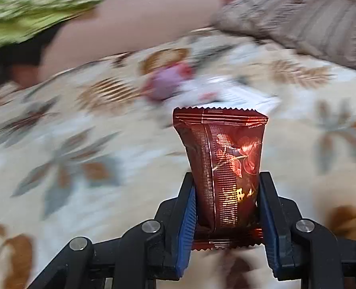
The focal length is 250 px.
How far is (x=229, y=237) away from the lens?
107 mm

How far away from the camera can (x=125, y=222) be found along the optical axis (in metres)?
0.227

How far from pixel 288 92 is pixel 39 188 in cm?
40.2

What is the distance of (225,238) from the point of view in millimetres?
107

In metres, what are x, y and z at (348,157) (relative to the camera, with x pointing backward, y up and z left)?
(-0.243, -0.021, -0.202)

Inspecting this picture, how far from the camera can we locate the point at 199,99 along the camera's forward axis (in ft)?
1.122

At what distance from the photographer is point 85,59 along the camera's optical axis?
60.9 cm

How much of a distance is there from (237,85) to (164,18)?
392 millimetres

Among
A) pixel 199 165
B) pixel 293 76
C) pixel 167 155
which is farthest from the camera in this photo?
pixel 293 76

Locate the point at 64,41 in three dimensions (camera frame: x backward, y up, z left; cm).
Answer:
(-56.8, 25.7, 31.6)

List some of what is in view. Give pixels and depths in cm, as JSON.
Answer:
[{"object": "striped pillow", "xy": [349, 30], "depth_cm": 43.2}, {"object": "leaf-patterned bedspread", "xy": [42, 170], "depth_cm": 29.1}, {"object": "dark red foil snack packet", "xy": [225, 162], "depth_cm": 10.4}]

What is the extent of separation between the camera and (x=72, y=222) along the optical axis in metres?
0.230

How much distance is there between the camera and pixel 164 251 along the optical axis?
0.077 metres

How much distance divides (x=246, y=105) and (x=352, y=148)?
0.163 m

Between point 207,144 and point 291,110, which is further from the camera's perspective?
point 291,110

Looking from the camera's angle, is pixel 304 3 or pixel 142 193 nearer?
pixel 142 193

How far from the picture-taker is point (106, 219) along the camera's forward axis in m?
0.232

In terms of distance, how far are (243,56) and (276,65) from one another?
0.077m
